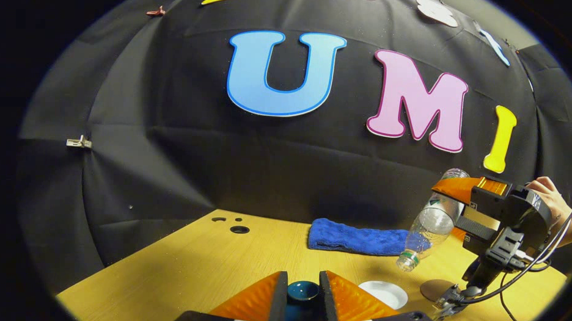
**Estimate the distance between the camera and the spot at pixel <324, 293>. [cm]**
8.9

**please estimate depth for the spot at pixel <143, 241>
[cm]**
48.3

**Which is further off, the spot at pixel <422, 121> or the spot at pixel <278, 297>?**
spot at pixel <422, 121>

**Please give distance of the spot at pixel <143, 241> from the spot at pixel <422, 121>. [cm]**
98.7

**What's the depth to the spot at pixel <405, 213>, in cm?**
52.2

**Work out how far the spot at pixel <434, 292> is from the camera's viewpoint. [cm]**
19.8

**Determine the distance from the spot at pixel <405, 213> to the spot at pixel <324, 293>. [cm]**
57.2

